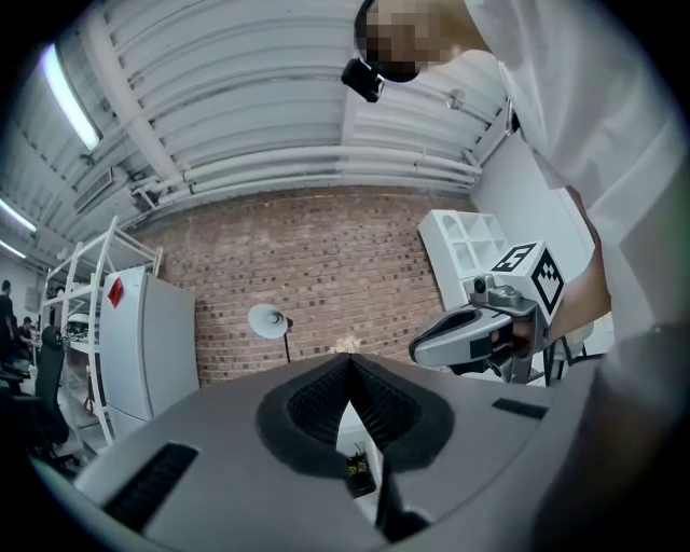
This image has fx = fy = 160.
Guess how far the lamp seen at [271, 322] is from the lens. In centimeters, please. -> about 57.1 centimeters
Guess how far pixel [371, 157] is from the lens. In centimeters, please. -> about 143.0 centimeters
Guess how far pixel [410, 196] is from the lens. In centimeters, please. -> about 178.5 centimeters
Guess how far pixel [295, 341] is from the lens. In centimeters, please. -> about 111.9 centimeters
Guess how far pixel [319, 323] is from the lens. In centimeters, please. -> about 118.6 centimeters
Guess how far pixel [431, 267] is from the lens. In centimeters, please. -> about 149.3 centimeters
